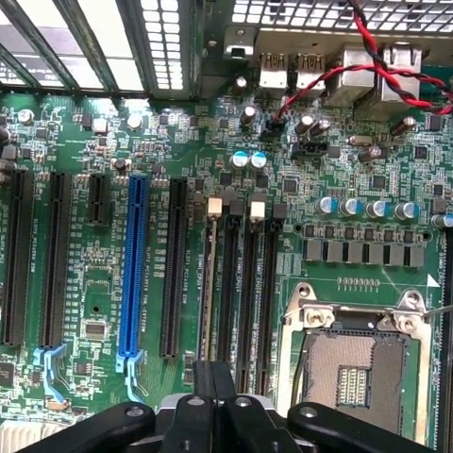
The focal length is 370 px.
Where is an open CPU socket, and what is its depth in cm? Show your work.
Location: (353, 368)
Opposite edges: (280, 357), (429, 366)
Span in the image = √((429 - 280)² + (366 - 357)²) = 149 px
Actual span ≈ 7.7 cm
Distance = focal length × actual span / span in the image = 370 × 7.7 / 149 = 19.1 cm
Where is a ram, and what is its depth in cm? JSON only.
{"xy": [210, 282], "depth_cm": 19.2}
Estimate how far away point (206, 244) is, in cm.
19.3
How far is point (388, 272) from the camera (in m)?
0.19
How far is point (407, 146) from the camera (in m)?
0.19
